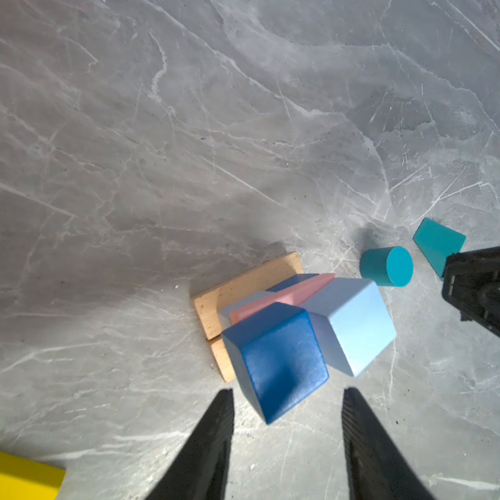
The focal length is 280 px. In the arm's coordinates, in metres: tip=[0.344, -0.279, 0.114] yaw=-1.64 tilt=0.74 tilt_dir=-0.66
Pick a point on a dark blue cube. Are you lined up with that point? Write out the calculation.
Dark blue cube: at (279, 359)
Spot straight below the gripper: (274, 396)
Error right in the picture: about 0.002 m
Error up in the picture: about 0.012 m
Picture right, in the arm's axes = (cos(yaw), sin(yaw)) = (cos(-1.64), sin(-1.64)) = (-0.069, -0.998)
Picture up, in the arm's axes = (-sin(yaw), cos(yaw)) = (0.998, -0.069)
Move = error right * picture right + error up * picture up = 0.002 * (-0.069, -0.998) + 0.012 * (0.998, -0.069) = (0.012, -0.003) m
Goal = tip + move = (0.344, -0.279) + (0.012, -0.003) = (0.356, -0.282) m
Distance to move = sqrt(0.012^2 + (-0.003)^2) = 0.012 m
Lined up (within 0.02 m)? 0.012 < 0.02, so yes
